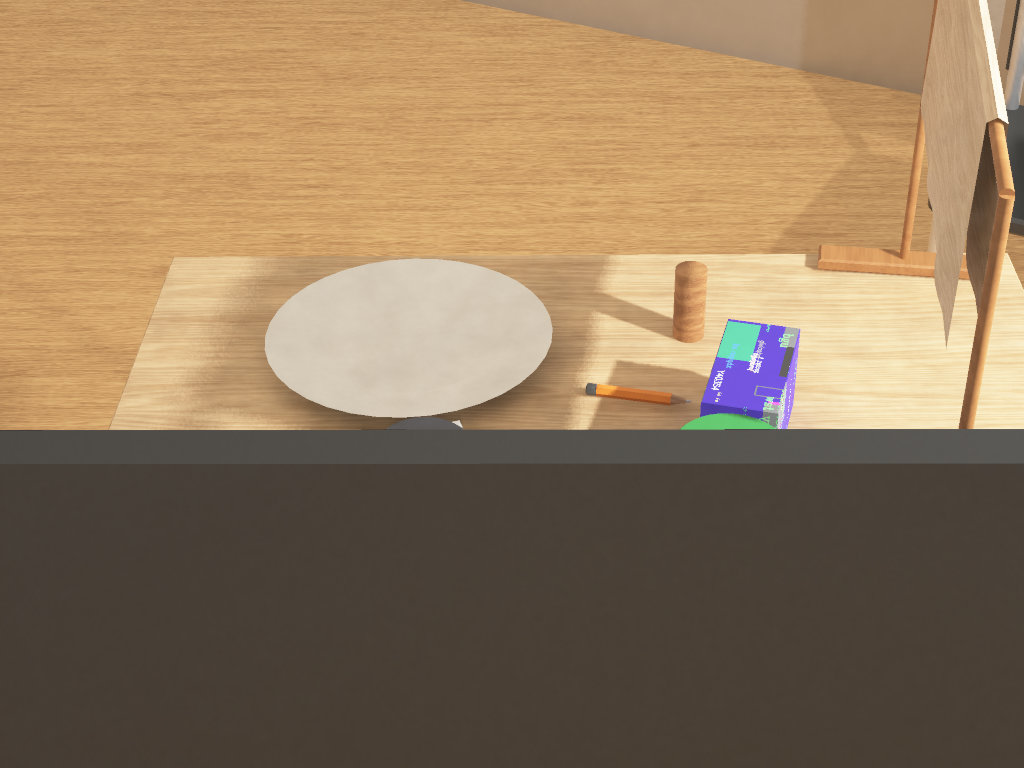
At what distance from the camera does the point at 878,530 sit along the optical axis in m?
0.585

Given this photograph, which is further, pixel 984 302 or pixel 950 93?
pixel 950 93

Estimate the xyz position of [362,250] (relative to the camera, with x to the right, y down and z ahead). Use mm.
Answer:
(-317, -283, 3453)

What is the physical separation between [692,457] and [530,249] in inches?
113.67

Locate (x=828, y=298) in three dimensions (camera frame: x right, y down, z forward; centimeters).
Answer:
(29.6, -8.0, 152.3)

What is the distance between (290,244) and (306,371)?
2.102 metres

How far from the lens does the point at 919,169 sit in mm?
1497

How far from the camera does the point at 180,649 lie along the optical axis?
627 millimetres

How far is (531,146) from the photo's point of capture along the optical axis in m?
3.832

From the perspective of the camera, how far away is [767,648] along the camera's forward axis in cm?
62.0

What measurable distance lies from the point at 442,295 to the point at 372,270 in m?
0.075

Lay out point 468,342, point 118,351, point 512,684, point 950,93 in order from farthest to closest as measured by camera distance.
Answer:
point 118,351 → point 468,342 → point 950,93 → point 512,684

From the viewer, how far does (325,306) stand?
59.25 inches

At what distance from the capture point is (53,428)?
2955 mm

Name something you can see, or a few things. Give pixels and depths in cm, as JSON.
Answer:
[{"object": "cylinder", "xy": [689, 301], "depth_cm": 144.1}]

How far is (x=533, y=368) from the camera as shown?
4.610 ft

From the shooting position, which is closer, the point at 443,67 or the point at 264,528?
the point at 264,528

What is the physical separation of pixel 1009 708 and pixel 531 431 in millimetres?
222
